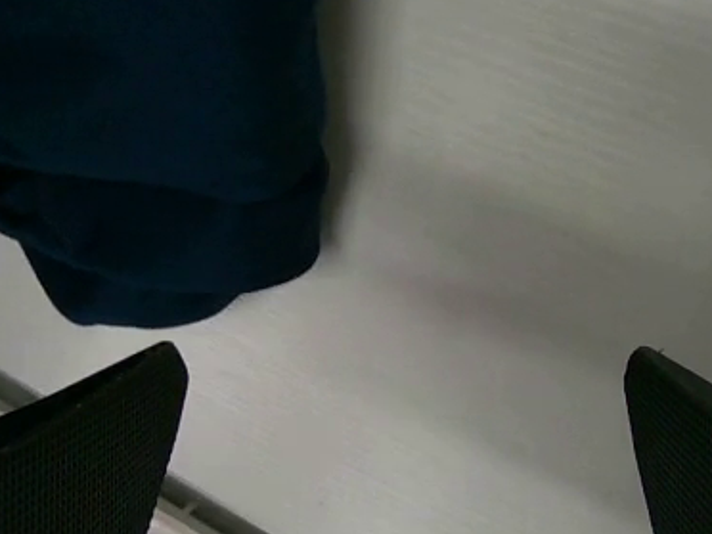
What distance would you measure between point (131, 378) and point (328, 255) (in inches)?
4.30

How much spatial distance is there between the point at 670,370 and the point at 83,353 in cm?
27.7

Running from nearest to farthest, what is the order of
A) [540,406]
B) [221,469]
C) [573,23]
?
[573,23] < [540,406] < [221,469]

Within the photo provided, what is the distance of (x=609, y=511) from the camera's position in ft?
0.73

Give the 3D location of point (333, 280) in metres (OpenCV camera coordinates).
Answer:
(-0.006, 0.004, 0.233)

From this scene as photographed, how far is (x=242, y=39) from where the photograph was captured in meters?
0.16

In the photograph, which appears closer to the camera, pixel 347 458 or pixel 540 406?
pixel 540 406

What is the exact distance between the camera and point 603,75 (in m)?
0.16

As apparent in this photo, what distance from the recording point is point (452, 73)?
0.18 m

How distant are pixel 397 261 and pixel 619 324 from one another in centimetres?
6.5

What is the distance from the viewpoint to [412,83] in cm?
18.4

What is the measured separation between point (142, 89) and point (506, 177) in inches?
3.52

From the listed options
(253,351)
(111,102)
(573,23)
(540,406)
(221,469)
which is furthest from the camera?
(221,469)

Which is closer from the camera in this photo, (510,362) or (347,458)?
(510,362)

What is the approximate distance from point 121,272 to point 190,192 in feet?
0.14

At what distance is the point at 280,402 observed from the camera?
0.915 feet

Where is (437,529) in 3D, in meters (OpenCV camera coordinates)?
(0.031, 0.097, 0.269)

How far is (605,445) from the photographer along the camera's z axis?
0.21 m

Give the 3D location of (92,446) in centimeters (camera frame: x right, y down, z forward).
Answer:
(-3.8, 2.6, 11.2)

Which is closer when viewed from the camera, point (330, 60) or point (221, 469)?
point (330, 60)

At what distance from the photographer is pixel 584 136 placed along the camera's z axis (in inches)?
6.58

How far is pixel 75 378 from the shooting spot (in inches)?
13.85

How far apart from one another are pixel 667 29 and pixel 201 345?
0.20 m
